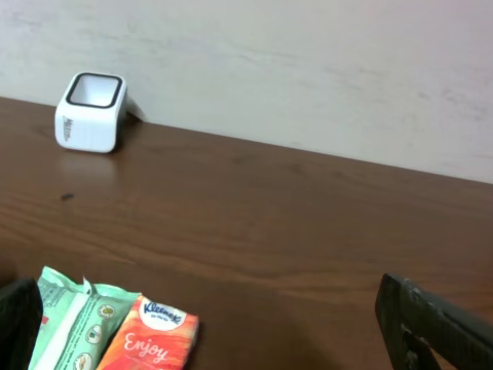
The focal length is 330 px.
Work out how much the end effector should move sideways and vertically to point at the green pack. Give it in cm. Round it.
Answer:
left: 8 cm, down: 11 cm
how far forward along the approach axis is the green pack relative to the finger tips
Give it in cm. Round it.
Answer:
11 cm
